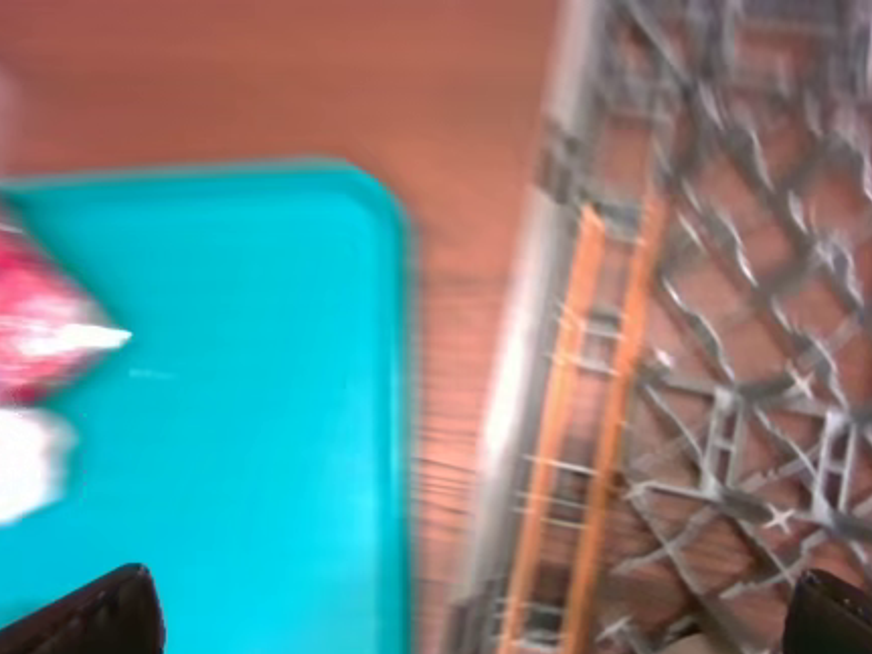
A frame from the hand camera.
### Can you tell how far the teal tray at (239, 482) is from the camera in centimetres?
36.5 cm

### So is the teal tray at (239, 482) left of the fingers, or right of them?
left

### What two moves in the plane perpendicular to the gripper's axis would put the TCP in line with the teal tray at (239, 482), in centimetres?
left: 13.0 cm; down: 14.2 cm

